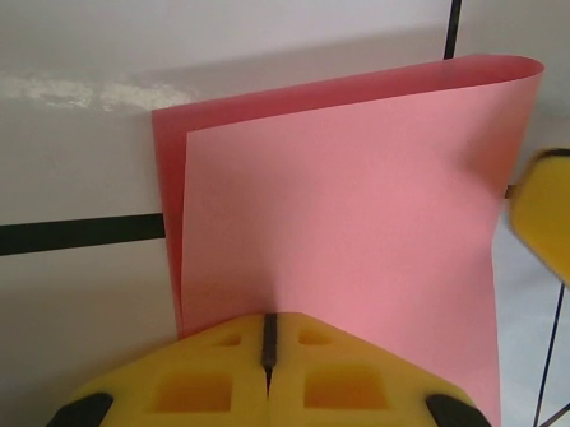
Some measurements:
**Question:** In the wrist cam view, is the sheet at (x=353, y=216) up or down from where the gripper points, and by how much?
**Answer:** The sheet at (x=353, y=216) is 0.020 meters up.

**Question:** I'm aiming for the sheet at (x=353, y=216): left or right from here?
**Answer:** From what I can see, right.

**Question:** what's the forward distance to the sheet at (x=353, y=216) from the fingertips along the gripper's axis
**Answer:** 0.011 meters along the approach axis.

